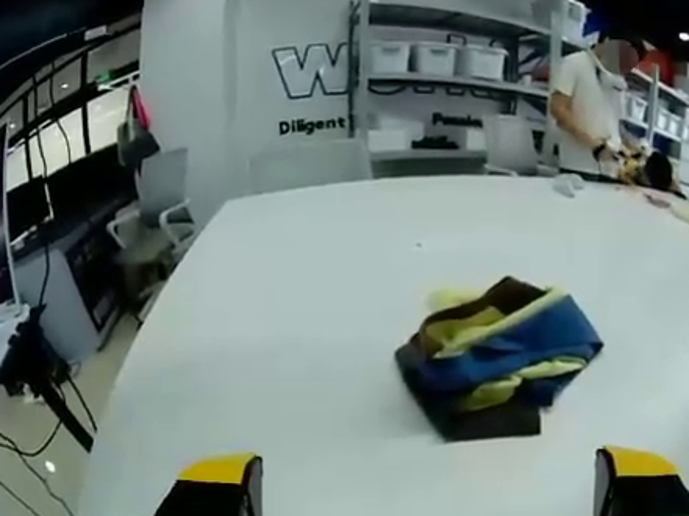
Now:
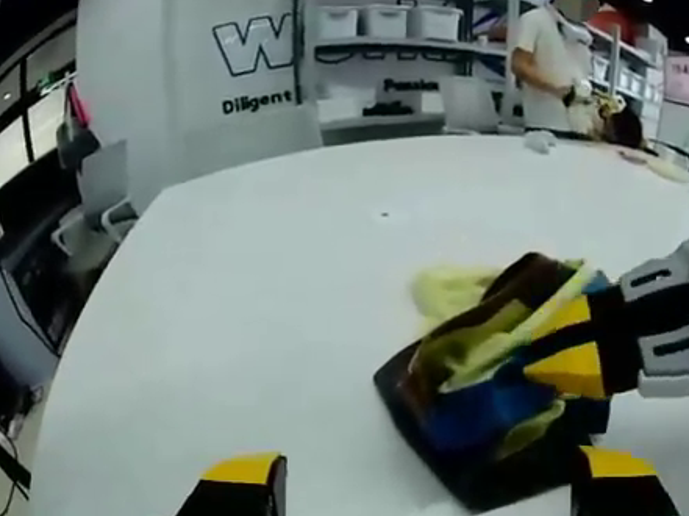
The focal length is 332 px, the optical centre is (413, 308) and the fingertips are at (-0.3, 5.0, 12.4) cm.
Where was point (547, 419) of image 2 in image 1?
[507, 386]
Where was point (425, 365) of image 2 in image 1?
[426, 340]
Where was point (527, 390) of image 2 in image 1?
[493, 365]
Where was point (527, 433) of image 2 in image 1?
[491, 393]
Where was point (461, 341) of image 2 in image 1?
[451, 328]
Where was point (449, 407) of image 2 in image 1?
[439, 367]
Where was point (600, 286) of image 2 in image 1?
[566, 306]
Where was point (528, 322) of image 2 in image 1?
[502, 322]
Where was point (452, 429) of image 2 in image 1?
[438, 378]
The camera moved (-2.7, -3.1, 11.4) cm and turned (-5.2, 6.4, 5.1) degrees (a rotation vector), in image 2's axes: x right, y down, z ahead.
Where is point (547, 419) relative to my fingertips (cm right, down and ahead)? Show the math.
In image 1: (507, 386)
Lens distortion: too large to triangulate
Depth by eye ≈ 18.6 cm
Right of the camera ≈ 8.3 cm
Down from the camera ≈ 6.9 cm
From the fingertips = (right, down, depth) - fingertips = (8.3, 6.9, 18.6) - (-0.3, 5.0, 12.4) = (8.6, 1.9, 6.2) cm
Would closing now pinch that exact spot? no
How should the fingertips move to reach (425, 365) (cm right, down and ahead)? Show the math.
In image 1: (426, 340)
Lens distortion: small
Corrected for the turn = (426, 340) rotated by (5.2, -6.4, -5.1) degrees = (390, 310)
Parallax in y = 310 - 365 = -55 px
Pixels from centre = 310 - 308 = 2 px
Depth = (focal length * move down - pixels from centre * move ahead) / parallax = (332 * (-3.1) - 2 * 11.4) / (-55) = (-1029.2 - 22.8) / (-55) = -1052 / (-55) = 19.1 cm
Right of the camera = (x - centre x) * depth / focal length = (425 - 413) * 19.1 / 332 = 0.7 cm
Down from the camera = (y - centre y) * depth / focal length = (365 - 308) * 19.1 / 332 = 3.3 cm
From the fingertips = (right, down, depth) - fingertips = (0.7, 3.3, 19.1) - (-0.3, 5.0, 12.4) = (1.0, -1.7, 6.7) cm
Would closing now pinch that exact spot? no
